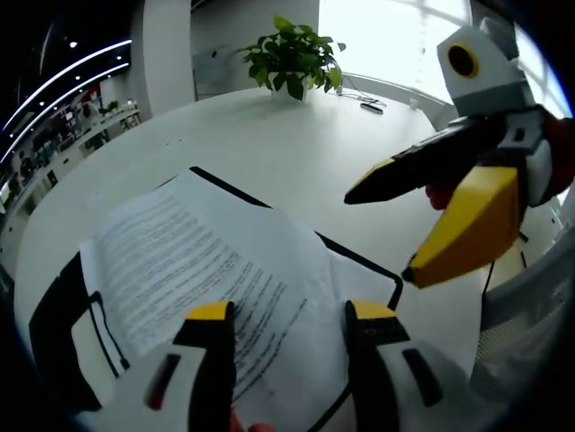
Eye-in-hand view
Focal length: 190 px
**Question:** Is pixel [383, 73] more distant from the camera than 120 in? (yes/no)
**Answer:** No

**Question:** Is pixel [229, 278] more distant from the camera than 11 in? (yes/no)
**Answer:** No

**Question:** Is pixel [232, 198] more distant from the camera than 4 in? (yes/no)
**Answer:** Yes

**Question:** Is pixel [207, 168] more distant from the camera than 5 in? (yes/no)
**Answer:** Yes

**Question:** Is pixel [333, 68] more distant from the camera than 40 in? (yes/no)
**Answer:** No

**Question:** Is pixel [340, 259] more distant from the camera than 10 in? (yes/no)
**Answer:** No

